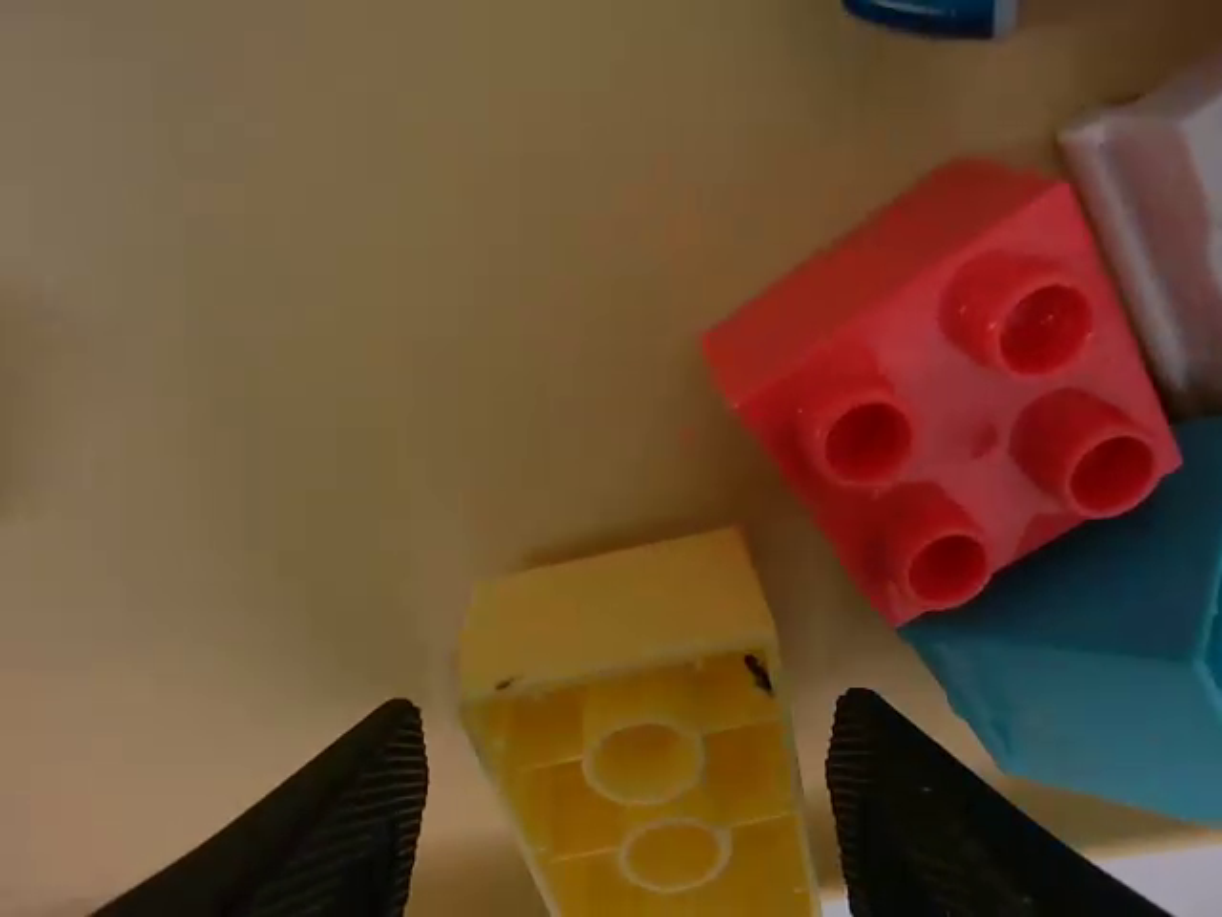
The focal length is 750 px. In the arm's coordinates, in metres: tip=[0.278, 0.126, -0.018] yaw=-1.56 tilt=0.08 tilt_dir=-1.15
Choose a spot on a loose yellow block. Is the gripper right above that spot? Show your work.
Loose yellow block: pixel (621, 619)
Going straight down, the gripper lands at: (631, 736)
Error right in the picture ≈ -0.001 m
Error up in the picture ≈ 0.022 m
Picture right, in the arm's axes = (cos(yaw), sin(yaw)) = (cos(-1.56), sin(-1.56)) = (0.011, -1.000)
Picture up, in the arm's axes = (-sin(yaw), cos(yaw)) = (1.000, 0.011)
Move = error right × picture right + error up × picture up = -0.001 × (0.011, -1.000) + 0.022 × (1.000, 0.011) = (0.022, 0.001) m
Goal = tip + move = (0.278, 0.126) + (0.022, 0.001) = (0.300, 0.127) m
Length of the move = √(0.022² + 0.001²) = 0.022 m
Lined up (within 0.02 m)? 0.022 ≥ 0.02, so no
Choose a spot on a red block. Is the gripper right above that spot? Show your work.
Red block: pixel (974, 383)
Going straight down, the gripper lands at: (631, 736)
Error right in the picture ≈ 0.030 m
Error up in the picture ≈ 0.050 m
Picture right, in the arm's axes = (cos(yaw), sin(yaw)) = (cos(-1.56), sin(-1.56)) = (0.011, -1.000)
Picture up, in the arm's axes = (-sin(yaw), cos(yaw)) = (1.000, 0.011)
Move = error right × picture right + error up × picture up = 0.030 × (0.011, -1.000) + 0.050 × (1.000, 0.011) = (0.050, -0.029) m
Goal = tip + move = (0.278, 0.126) + (0.050, -0.029) = (0.328, 0.097) m
Length of the move = √(0.050² + (-0.029)²) = 0.058 m
Lined up (within 0.02 m)? 0.058 ≥ 0.02, so no
